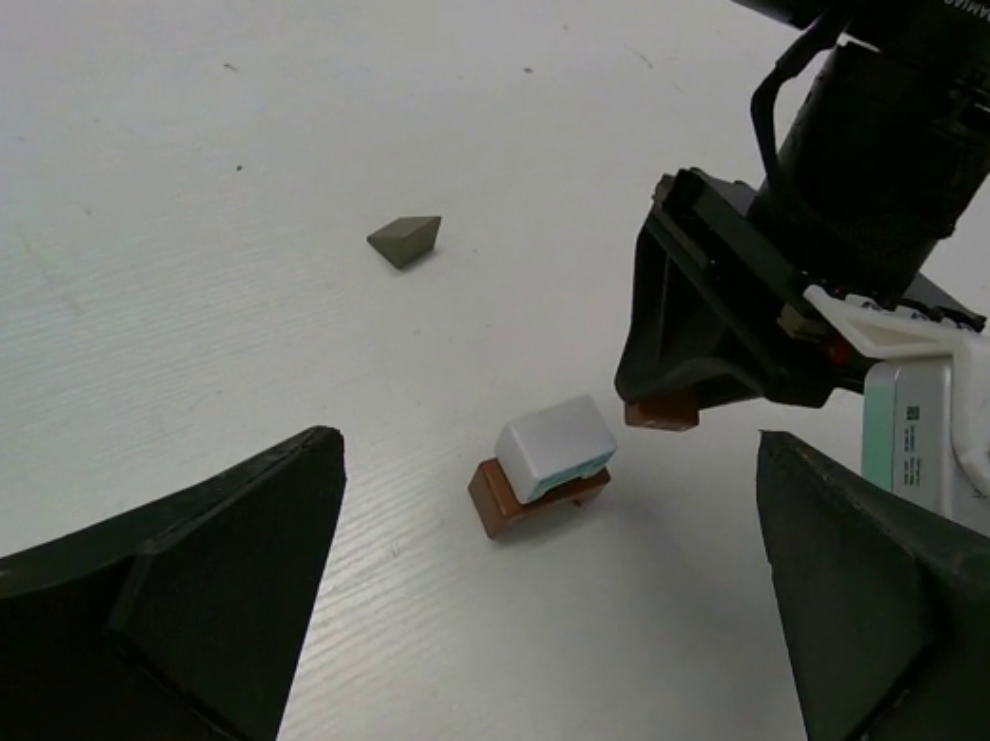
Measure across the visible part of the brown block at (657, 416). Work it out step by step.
Physical size ≈ 3.1 cm
Edge pixels: (628, 424), (698, 406)
Size in pixels = √((698 - 628)² + (424 - 406)²) = 72 px
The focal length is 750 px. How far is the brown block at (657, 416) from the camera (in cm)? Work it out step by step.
Distance = focal length · physical size / size in pixels = 750 · 3.1 / 72 = 32.3 cm
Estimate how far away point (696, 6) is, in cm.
68.3
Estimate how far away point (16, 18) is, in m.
0.44
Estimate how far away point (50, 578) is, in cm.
7.3
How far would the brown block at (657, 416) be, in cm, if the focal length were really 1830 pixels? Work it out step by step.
Distance = focal length · physical size / size in pixels = 1830 · 3.1 / 72 = 78.8 cm
